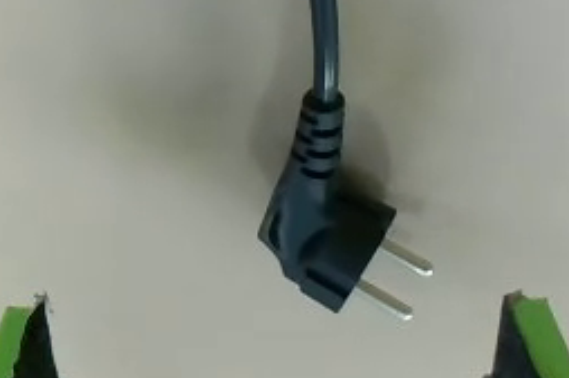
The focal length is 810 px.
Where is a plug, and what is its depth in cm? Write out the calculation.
Position in the image: (325, 227)
Endpoints: (273, 250), (372, 198)
Size in pixels = √((372 − 273)² + (250 − 198)²) = 112 px
Real size ≈ 3.3 cm
Distance from the camera = focal length × real size / size in pixels = 810 × 3.3 / 112 = 23.9 cm
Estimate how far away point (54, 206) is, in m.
0.26
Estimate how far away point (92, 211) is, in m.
0.26
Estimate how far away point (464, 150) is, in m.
0.24
